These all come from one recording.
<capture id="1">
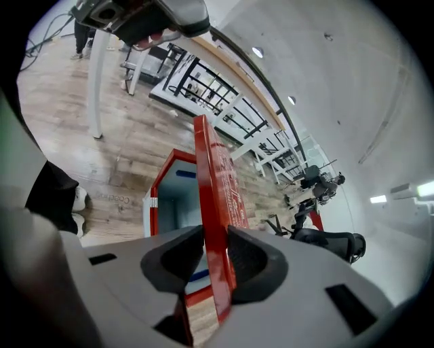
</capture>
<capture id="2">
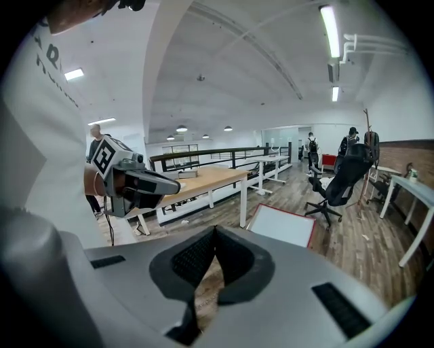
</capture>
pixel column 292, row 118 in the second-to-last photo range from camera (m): 4.44
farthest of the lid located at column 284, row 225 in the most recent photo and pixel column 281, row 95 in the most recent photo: pixel column 281, row 95 in the most recent photo
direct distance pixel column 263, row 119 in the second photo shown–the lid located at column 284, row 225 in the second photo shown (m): 6.45
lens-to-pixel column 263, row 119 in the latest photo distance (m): 5.28
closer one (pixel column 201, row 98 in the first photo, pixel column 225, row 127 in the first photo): pixel column 201, row 98 in the first photo
